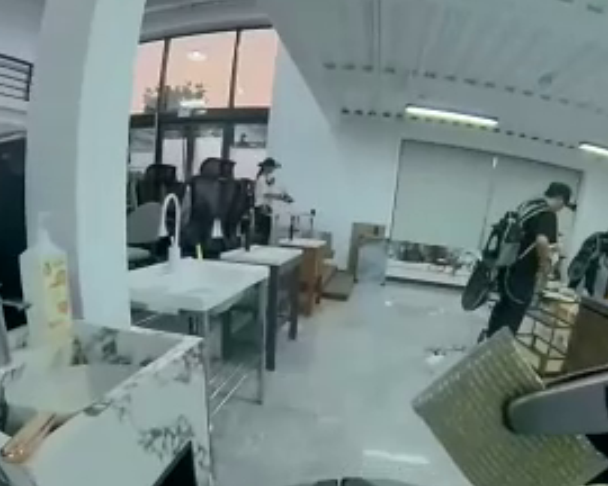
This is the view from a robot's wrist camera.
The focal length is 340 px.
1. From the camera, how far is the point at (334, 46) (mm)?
3545
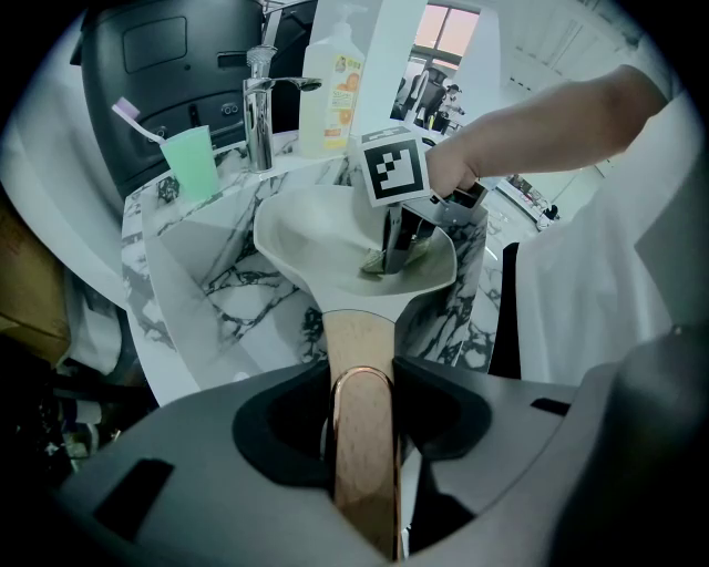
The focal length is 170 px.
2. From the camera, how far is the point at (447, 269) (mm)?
223
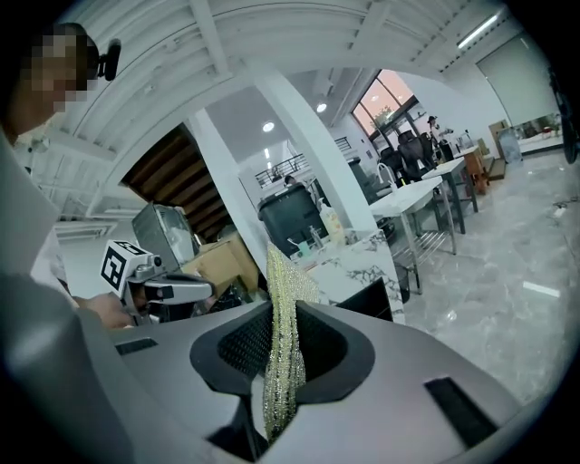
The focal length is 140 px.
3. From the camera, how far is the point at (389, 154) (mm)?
2202
